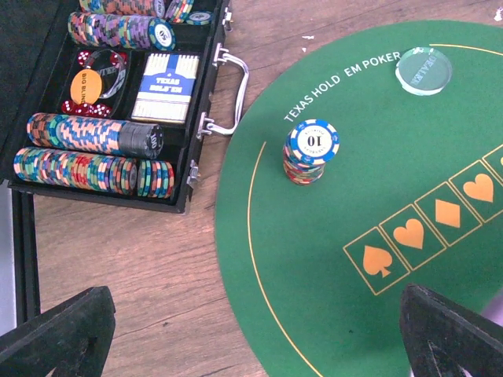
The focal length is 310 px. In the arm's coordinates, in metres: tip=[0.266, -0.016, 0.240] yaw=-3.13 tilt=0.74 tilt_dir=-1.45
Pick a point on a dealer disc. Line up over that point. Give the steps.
Dealer disc: pixel (423, 71)
Spot straight below the gripper: (280, 291)
Gap right in the picture ≈ 0.177 m
Gap up in the picture ≈ 0.245 m
Picture right, in the arm's axes = (cos(yaw), sin(yaw)) = (cos(-3.13), sin(-3.13)) = (-1.000, -0.012)
Picture up, in the arm's axes = (-sin(yaw), cos(yaw)) = (0.012, -1.000)
Move = gap right × picture right + gap up × picture up = 0.177 × (-1.000, -0.012) + 0.245 × (0.012, -1.000) = (-0.174, -0.247) m
Target = tip + move = (0.266, -0.016) + (-0.174, -0.247) = (0.092, -0.263) m
Length of the move = √((-0.174)² + (-0.247)²) = 0.302 m
Lined up to begin with (within 0.02 m)? 0.302 ≥ 0.02, so no
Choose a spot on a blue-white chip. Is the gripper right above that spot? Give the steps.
Blue-white chip: pixel (201, 17)
Spot straight below the gripper: (280, 291)
Gap right in the picture ≈ -0.088 m
Gap up in the picture ≈ 0.333 m
Picture right, in the arm's axes = (cos(yaw), sin(yaw)) = (cos(-3.13), sin(-3.13)) = (-1.000, -0.012)
Picture up, in the arm's axes = (-sin(yaw), cos(yaw)) = (0.012, -1.000)
Move = gap right × picture right + gap up × picture up = -0.088 × (-1.000, -0.012) + 0.333 × (0.012, -1.000) = (0.092, -0.332) m
Target = tip + move = (0.266, -0.016) + (0.092, -0.332) = (0.358, -0.348) m
Length of the move = √(0.092² + (-0.332)²) = 0.345 m
Lined up (within 0.02 m)? 0.345 ≥ 0.02, so no
